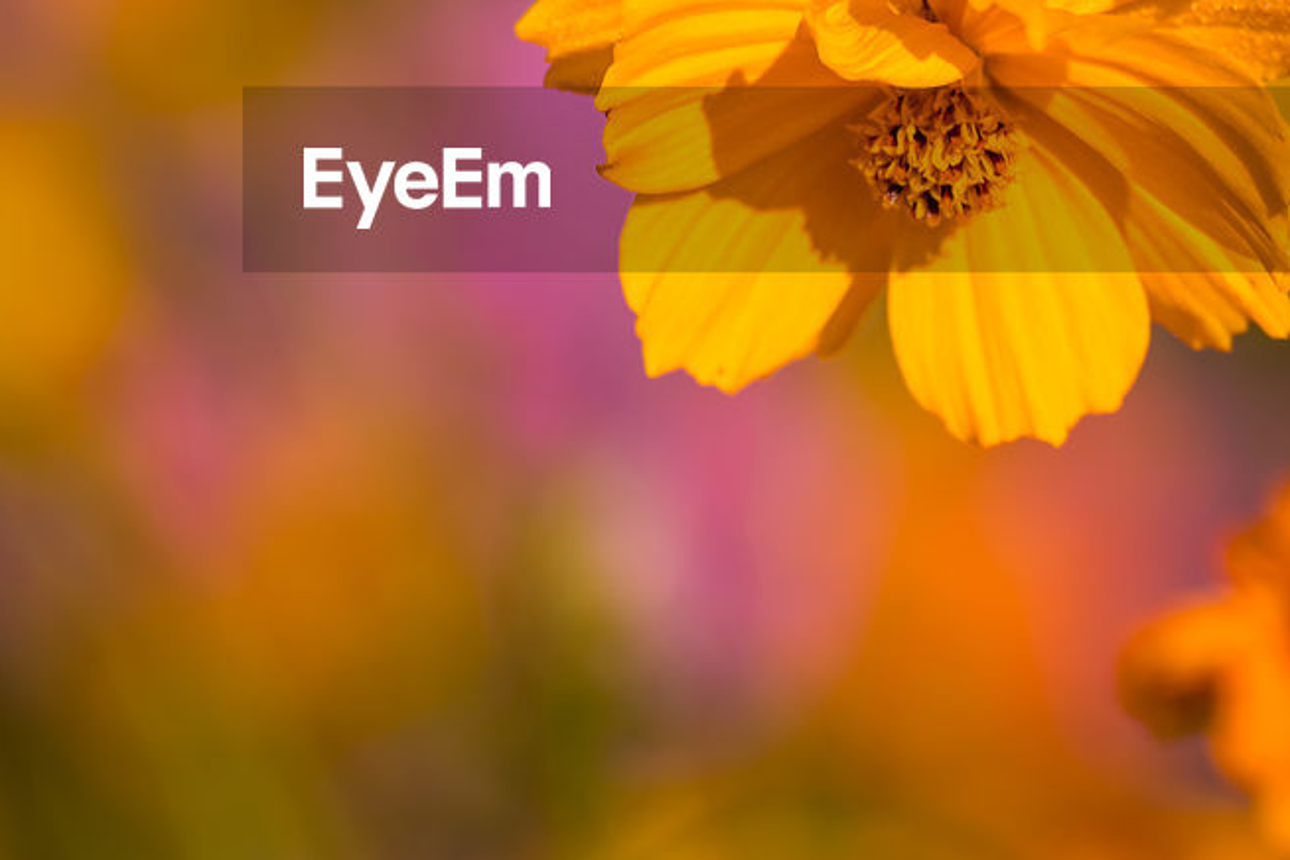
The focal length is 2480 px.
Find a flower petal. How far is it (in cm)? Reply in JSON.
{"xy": [1024, 308], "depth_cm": 16.4}
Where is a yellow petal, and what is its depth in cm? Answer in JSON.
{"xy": [1188, 174], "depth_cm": 16.2}
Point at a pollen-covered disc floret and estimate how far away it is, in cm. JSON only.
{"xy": [935, 154], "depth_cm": 16.2}
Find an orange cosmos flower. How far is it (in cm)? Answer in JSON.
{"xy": [943, 81], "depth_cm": 15.2}
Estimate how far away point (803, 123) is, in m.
0.17
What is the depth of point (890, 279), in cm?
16.8
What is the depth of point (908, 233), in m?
0.17
